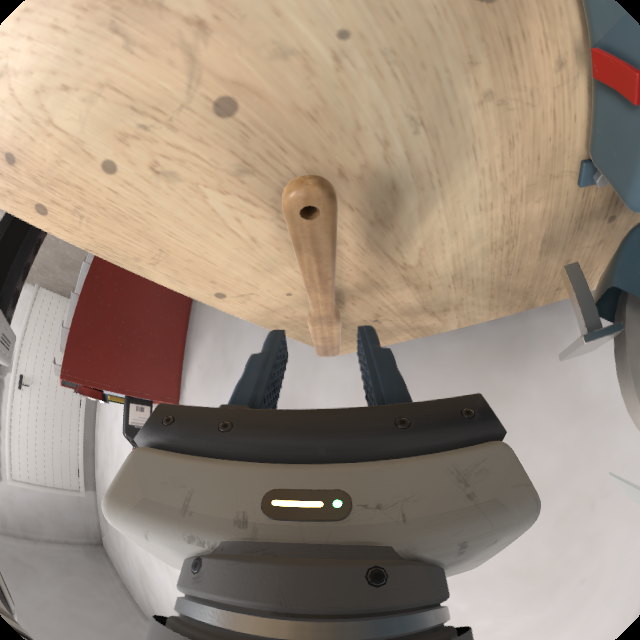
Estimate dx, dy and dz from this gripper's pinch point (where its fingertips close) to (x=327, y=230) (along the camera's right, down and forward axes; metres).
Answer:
(0.002, -0.054, -0.050)

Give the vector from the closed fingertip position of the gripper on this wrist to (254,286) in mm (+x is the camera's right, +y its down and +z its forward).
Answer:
(-61, -44, 71)

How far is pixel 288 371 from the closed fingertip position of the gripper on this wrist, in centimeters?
44.9

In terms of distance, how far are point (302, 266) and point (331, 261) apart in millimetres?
16

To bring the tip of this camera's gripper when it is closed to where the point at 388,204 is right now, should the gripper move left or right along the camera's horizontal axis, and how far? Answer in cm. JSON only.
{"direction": "right", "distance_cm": 4.1}

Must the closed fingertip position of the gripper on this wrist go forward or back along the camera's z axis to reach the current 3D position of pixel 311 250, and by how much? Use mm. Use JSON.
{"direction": "back", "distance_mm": 36}

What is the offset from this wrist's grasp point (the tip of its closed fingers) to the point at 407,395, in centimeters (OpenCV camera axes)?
(3.3, 1.6, -6.8)

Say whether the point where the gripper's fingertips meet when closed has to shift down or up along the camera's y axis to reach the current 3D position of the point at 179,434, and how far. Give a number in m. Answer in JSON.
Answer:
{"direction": "down", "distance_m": 0.020}

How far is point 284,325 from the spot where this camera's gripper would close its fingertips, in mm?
168

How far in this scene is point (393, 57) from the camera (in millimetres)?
64

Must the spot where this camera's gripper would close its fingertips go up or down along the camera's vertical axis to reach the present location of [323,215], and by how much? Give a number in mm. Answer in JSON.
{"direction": "up", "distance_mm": 57}

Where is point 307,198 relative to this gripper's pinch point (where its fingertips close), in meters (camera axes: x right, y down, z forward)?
(-0.006, -0.061, -0.069)

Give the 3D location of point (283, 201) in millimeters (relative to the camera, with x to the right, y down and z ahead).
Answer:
(-15, -48, 98)

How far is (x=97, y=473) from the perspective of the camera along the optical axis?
1.628m

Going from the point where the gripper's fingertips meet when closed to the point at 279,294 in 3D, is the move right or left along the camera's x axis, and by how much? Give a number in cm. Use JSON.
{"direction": "left", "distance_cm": 4.0}

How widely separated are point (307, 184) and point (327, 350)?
0.754 feet

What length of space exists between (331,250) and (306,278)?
0.031 metres

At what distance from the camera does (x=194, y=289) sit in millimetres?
233

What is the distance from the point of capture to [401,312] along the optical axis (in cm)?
29.7

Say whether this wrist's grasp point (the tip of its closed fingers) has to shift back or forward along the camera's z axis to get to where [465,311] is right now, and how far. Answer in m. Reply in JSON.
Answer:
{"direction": "forward", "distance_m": 0.135}
